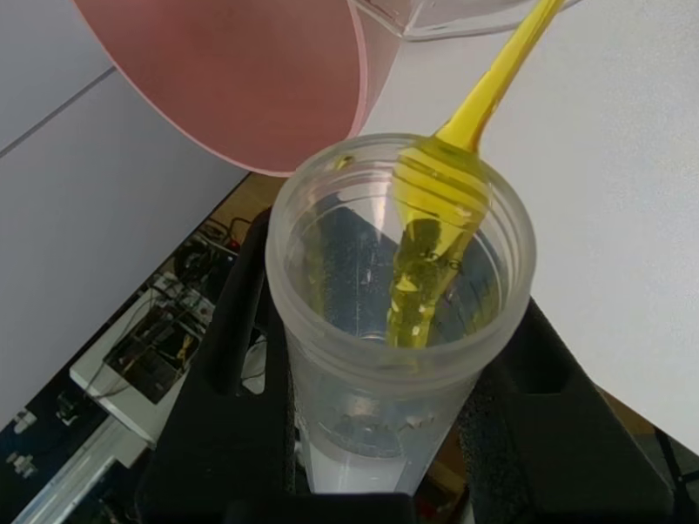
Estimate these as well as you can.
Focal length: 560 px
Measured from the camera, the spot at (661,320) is 0.292 metres away.
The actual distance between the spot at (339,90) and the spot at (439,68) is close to 0.050 metres.
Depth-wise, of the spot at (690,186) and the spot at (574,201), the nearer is the spot at (690,186).
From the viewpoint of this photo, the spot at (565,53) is 0.214 metres away.
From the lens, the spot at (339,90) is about 0.236 metres away.
